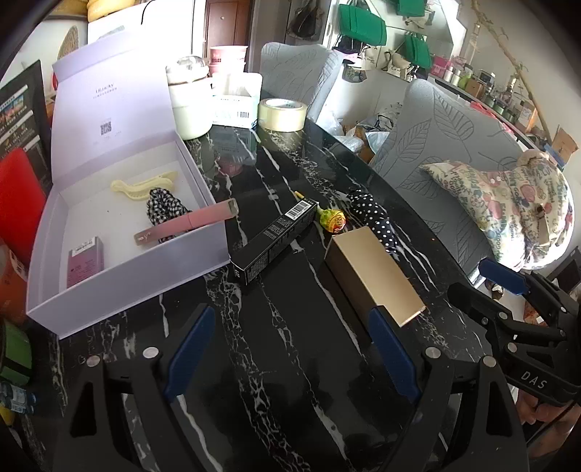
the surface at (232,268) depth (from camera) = 21.1cm
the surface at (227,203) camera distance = 15.4cm
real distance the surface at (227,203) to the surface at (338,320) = 13.8cm
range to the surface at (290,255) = 22.9cm
